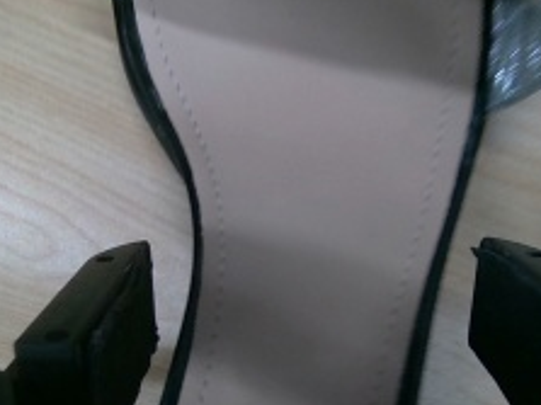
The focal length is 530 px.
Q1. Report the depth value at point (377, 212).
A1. 11.0cm.

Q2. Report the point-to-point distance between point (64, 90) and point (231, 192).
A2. 5.7cm.

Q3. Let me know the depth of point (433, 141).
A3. 11.3cm.

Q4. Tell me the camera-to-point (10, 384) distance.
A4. 6.4cm.

